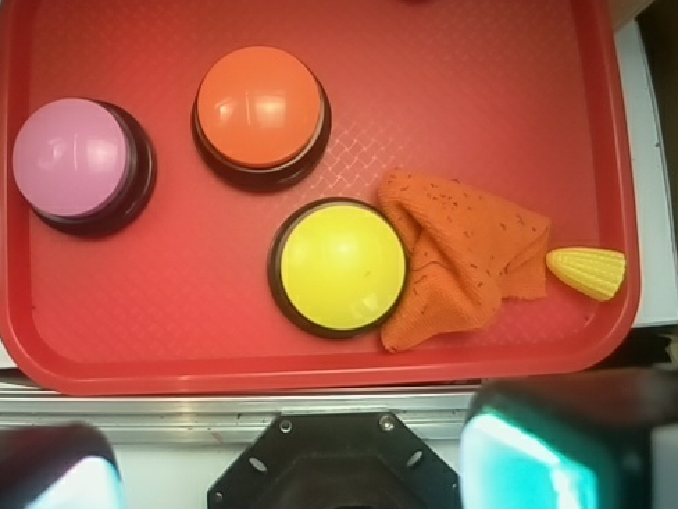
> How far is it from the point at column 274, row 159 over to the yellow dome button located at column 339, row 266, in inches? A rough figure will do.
3 in
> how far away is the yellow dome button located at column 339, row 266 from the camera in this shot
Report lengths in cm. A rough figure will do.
26 cm
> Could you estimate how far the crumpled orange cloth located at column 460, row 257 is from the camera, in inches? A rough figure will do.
10 in
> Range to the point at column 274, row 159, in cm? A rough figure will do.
26 cm
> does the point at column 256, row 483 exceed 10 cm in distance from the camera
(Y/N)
Y
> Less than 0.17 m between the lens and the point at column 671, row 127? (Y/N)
N
